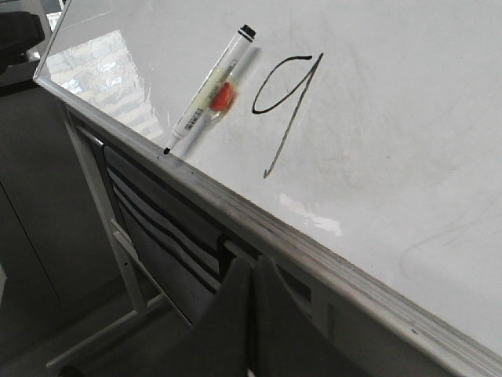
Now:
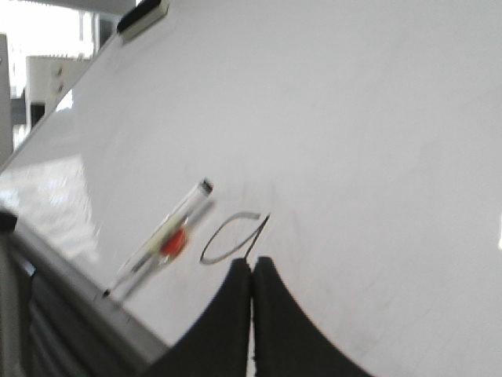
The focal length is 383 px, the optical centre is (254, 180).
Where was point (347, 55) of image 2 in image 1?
out of view
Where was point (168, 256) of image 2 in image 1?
[219, 111]
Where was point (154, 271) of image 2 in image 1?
[209, 126]
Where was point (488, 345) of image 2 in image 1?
out of view
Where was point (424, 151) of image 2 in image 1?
out of view
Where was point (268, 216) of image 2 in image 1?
[321, 54]
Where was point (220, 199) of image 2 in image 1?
[265, 45]
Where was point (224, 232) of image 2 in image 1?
[274, 79]
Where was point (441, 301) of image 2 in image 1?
out of view
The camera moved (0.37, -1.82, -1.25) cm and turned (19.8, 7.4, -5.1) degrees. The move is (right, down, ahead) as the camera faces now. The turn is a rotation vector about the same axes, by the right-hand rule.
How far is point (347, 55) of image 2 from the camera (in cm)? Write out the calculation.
In image 1: out of view, so can't triangulate
Estimated depth: about 41.4 cm
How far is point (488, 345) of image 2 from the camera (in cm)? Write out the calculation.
In image 1: out of view, so can't triangulate
Estimated depth: about 20.8 cm
